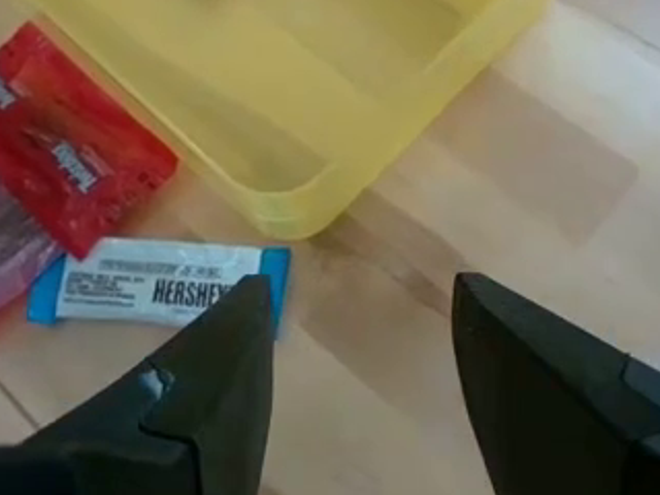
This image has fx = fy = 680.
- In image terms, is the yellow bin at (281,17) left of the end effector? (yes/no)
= yes
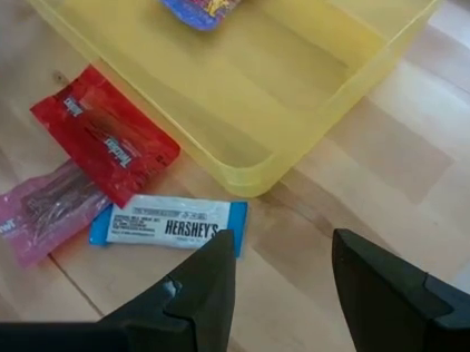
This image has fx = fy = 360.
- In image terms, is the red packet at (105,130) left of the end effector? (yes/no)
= yes
